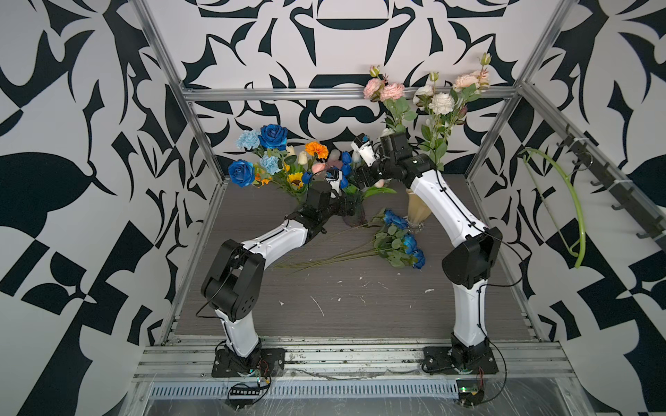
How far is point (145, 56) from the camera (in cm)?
78.8
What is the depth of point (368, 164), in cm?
76.9
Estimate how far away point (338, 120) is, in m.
1.064
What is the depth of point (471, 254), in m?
0.514
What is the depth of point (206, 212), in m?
1.158
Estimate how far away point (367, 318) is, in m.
0.840
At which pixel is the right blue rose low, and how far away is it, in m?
(409, 258), 0.932 m
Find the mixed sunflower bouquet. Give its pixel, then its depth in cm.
(265, 155), 66.8 cm
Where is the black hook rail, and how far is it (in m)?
(612, 179), 0.611 m
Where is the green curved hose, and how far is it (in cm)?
(580, 261), 68.6 cm
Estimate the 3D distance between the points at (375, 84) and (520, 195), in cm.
65.8
